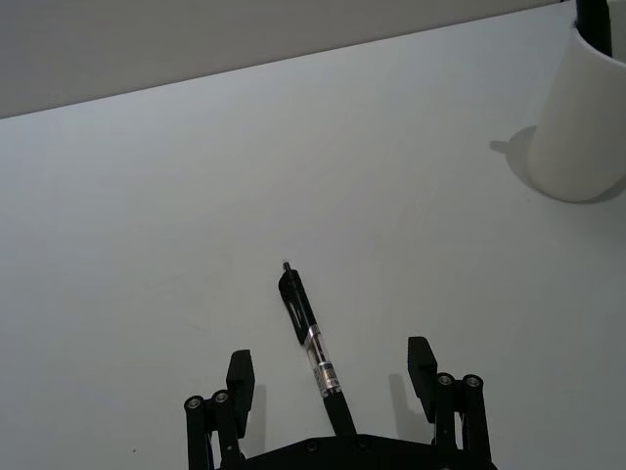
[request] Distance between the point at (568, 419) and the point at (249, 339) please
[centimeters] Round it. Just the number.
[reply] 18
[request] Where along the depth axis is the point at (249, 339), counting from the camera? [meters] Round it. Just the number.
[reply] 0.24
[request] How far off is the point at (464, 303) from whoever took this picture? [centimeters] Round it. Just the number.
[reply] 25
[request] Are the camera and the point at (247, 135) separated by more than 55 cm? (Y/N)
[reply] N
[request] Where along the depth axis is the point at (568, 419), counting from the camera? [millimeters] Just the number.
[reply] 208
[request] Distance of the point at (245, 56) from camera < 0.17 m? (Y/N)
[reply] N
